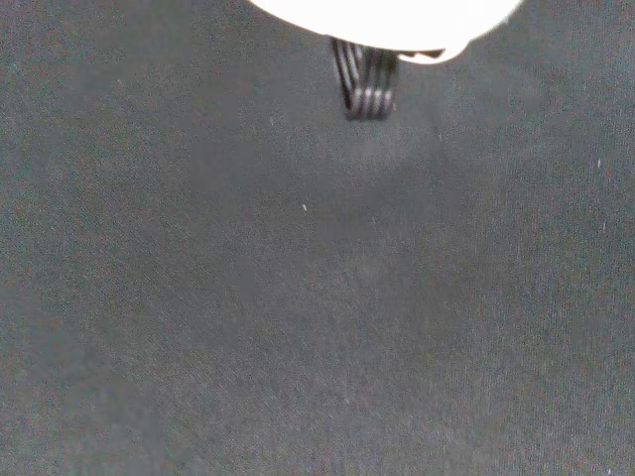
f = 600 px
In this picture, how far from the camera is pixel (x=296, y=271)? A rough figure will do. Don't use digits.
=> eight inches
Depth estimate for pixel (x=249, y=160), please. A rough figure will do. Don't use digits.
=> eight inches
Depth reading at pixel (x=444, y=312)? A rough figure will do. Don't use digits.
=> seven inches
Could you estimate how far pixel (x=163, y=398) is from the camera? A rough figure will do. Don't use digits.
=> eight inches
Is distance camera to pixel (x=153, y=28) smaller than 5 inches?
=> no
need distance pixel (x=296, y=271) to pixel (x=153, y=28)
A rough figure will do. Don't use digits.
=> four inches
